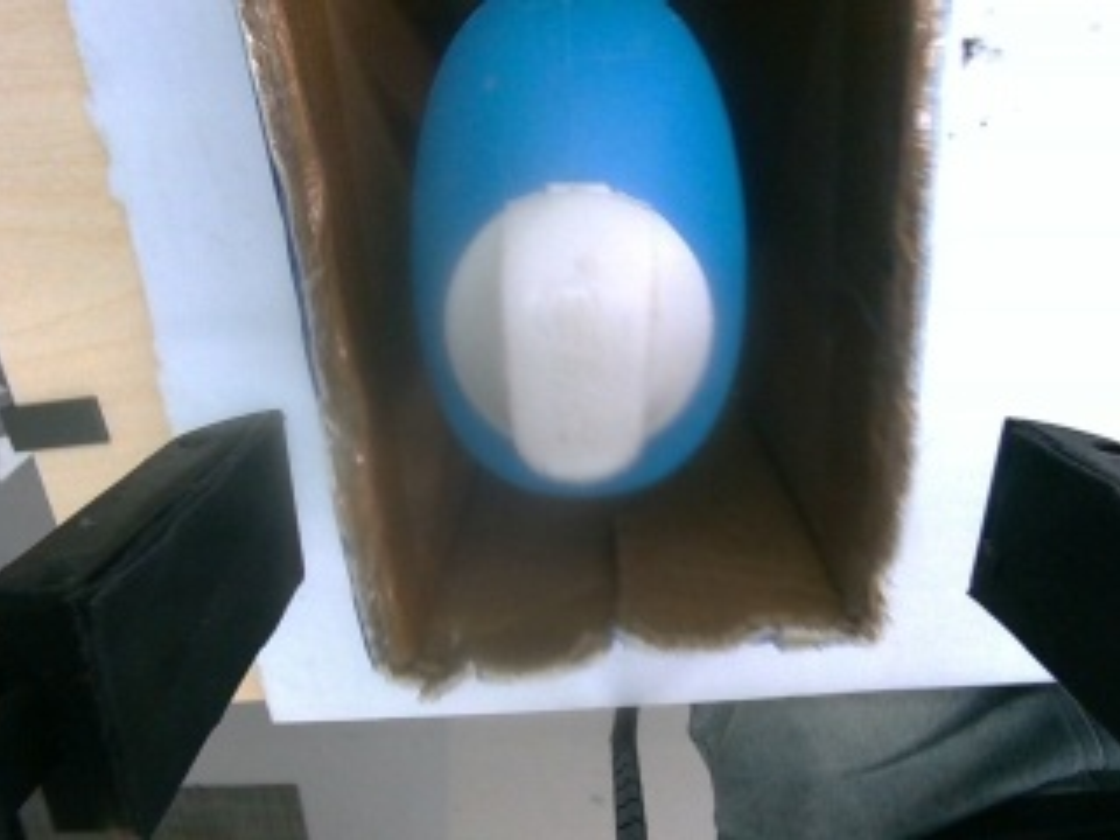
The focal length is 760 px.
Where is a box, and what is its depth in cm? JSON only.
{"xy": [341, 351], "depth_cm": 13.2}
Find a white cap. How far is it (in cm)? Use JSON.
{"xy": [579, 334], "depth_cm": 8.7}
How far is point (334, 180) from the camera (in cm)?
13.0
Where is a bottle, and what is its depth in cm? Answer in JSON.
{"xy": [579, 159], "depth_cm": 9.4}
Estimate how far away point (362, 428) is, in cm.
13.7
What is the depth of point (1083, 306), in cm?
27.8
